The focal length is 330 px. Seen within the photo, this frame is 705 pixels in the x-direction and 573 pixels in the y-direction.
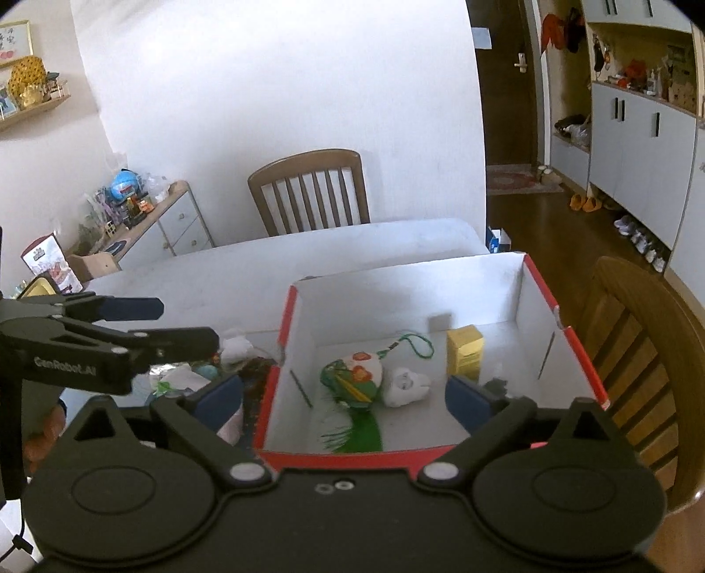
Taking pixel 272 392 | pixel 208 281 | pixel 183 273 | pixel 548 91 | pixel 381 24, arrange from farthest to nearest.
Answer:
1. pixel 548 91
2. pixel 381 24
3. pixel 183 273
4. pixel 208 281
5. pixel 272 392

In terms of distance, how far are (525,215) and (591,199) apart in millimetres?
655

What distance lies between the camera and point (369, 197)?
4.419ft

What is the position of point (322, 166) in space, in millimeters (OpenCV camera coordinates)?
(-91, -520, 1187)

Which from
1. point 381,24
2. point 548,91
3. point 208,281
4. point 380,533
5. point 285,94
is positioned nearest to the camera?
point 380,533

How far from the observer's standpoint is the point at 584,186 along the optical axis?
1958mm

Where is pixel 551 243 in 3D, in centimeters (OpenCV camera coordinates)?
(127.8, -36.4, 173.4)

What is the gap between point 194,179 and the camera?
1.29 metres

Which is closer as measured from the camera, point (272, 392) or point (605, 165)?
point (272, 392)

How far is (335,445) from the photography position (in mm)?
324

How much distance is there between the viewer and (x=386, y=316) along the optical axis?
1.331 feet

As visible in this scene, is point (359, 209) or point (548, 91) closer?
point (359, 209)

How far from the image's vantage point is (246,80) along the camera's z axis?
1016 millimetres

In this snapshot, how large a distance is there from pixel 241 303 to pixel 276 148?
0.91 m

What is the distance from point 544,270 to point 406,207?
884mm

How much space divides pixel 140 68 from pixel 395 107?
1.10 meters

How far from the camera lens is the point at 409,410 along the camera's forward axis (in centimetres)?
34.1

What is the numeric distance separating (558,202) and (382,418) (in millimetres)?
2536

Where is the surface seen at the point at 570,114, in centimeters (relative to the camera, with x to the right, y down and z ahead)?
(198.8, -165.7, 203.7)

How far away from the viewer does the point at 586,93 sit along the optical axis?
5.968 feet

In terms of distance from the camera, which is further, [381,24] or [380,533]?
[381,24]

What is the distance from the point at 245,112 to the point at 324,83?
335mm

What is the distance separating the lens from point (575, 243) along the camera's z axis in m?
1.68
